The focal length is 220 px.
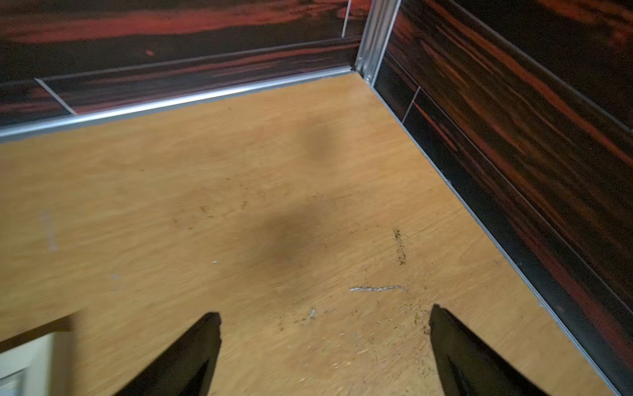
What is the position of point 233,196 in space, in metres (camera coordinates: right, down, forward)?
(-0.106, 0.000, 0.284)

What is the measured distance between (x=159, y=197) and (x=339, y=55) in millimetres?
388

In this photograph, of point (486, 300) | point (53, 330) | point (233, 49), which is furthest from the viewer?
point (233, 49)

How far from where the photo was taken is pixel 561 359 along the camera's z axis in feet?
0.78

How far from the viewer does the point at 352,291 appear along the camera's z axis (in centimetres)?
24.5

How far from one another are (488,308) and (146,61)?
53.2cm

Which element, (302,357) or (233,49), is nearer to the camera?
(302,357)

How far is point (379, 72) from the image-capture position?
46.6 centimetres

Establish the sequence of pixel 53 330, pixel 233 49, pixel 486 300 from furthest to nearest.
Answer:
1. pixel 233 49
2. pixel 486 300
3. pixel 53 330

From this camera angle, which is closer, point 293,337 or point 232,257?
point 293,337

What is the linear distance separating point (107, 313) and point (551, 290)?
51.4cm

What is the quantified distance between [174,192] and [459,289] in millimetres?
362

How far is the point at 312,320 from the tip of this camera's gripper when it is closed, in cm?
14.7

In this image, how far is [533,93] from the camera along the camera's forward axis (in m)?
0.26

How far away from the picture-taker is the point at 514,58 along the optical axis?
26.3cm

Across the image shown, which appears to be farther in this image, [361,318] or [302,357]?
[361,318]

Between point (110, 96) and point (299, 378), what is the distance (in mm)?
425

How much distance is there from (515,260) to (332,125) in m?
0.33

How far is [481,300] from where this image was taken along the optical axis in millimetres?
258

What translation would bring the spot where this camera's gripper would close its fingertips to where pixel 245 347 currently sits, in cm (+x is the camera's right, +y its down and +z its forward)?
(-6.7, 8.1, 11.3)

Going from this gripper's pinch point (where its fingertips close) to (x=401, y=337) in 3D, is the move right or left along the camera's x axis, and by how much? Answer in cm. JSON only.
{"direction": "right", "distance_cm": 8.7}

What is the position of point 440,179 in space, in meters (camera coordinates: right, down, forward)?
(0.195, -0.025, 0.346)

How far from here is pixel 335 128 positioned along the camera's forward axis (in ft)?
1.22

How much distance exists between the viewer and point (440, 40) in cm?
33.8

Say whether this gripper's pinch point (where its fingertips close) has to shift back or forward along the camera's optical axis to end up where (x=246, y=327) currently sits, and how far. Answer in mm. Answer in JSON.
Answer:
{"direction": "forward", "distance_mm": 121}

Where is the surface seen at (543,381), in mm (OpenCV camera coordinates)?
(233, 175, 225)

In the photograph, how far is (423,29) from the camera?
358 millimetres
